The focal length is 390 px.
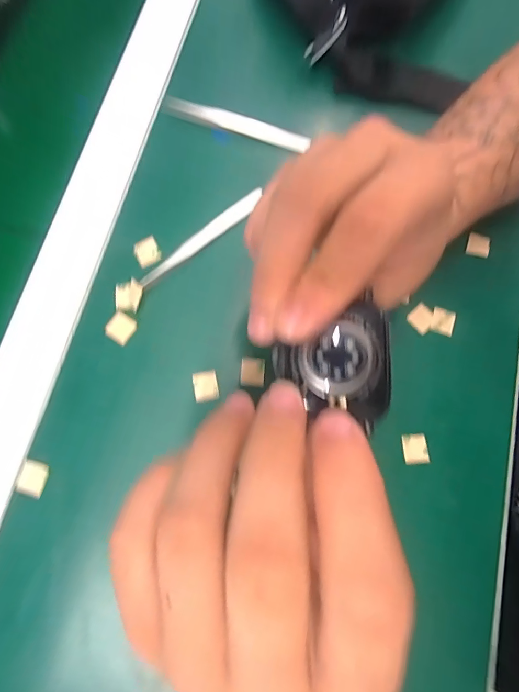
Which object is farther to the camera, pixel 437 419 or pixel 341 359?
pixel 437 419

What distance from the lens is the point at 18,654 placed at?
0.222m

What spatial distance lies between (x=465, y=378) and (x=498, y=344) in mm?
36

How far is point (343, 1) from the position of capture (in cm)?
29.1

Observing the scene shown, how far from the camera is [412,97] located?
31.3 cm

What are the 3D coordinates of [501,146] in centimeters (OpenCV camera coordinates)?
(13.4, -11.0, 21.8)

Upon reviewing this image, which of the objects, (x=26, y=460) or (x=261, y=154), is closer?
(x=26, y=460)

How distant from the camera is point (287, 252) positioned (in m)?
0.127

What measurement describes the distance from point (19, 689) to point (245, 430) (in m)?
0.230

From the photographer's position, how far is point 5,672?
8.58 inches

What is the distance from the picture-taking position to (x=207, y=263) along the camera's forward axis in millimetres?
281

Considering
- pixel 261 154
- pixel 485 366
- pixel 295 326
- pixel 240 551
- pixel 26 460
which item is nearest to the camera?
pixel 240 551

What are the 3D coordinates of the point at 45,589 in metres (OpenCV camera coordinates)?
(-0.126, 0.144, 0.234)

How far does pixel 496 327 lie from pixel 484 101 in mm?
142

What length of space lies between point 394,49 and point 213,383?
0.314 m

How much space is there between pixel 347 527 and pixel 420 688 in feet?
0.709

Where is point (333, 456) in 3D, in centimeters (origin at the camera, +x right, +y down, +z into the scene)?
(1.8, 2.7, 9.8)

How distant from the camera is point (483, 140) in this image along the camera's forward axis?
0.722 ft

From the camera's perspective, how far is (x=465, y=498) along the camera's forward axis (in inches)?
9.72

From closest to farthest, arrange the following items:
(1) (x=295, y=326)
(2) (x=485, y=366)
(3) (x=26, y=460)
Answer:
1. (1) (x=295, y=326)
2. (3) (x=26, y=460)
3. (2) (x=485, y=366)

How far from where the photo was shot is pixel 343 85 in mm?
311

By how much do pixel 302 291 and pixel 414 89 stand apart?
0.289 meters
